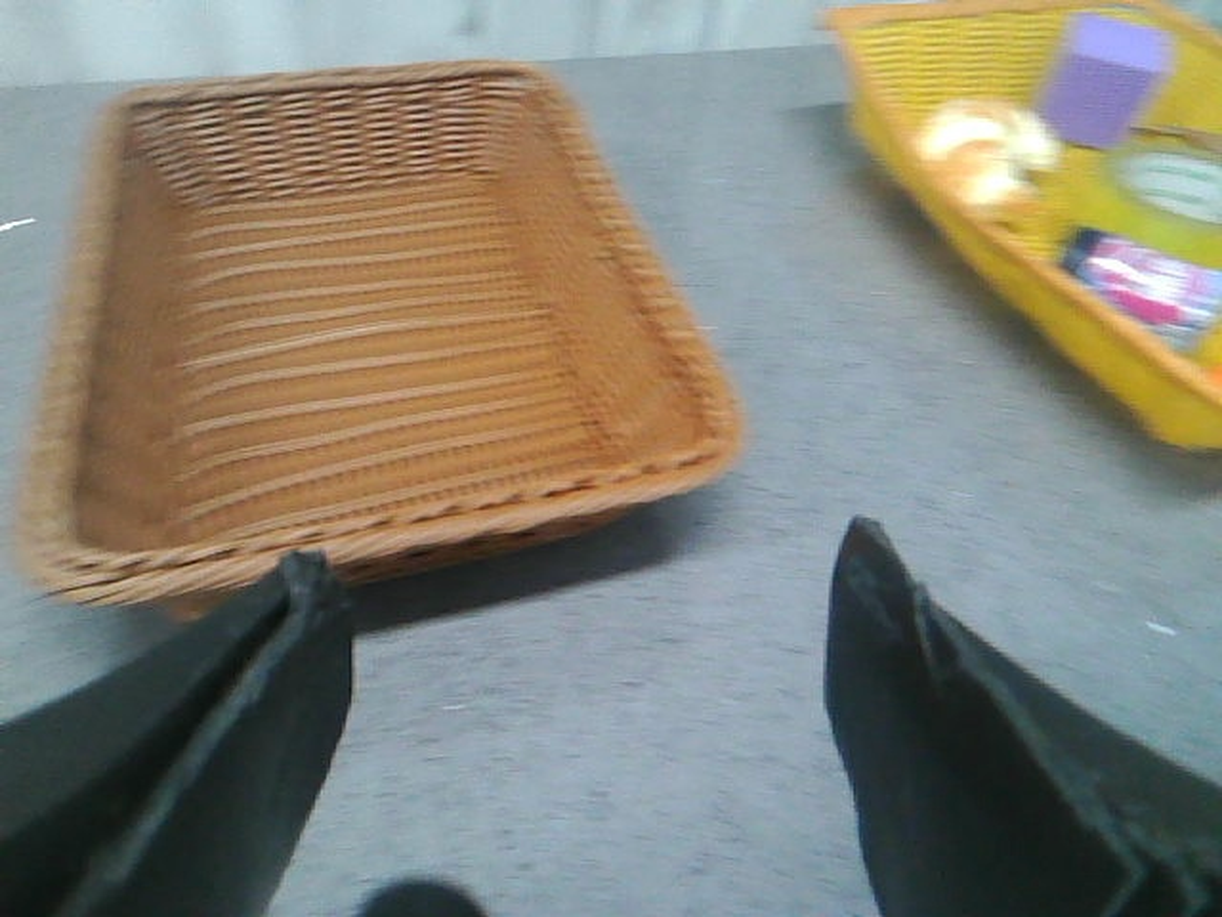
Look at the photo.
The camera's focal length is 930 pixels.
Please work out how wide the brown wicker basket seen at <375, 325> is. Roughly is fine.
24 cm, roughly.
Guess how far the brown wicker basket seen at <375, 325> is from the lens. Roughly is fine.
46 cm.
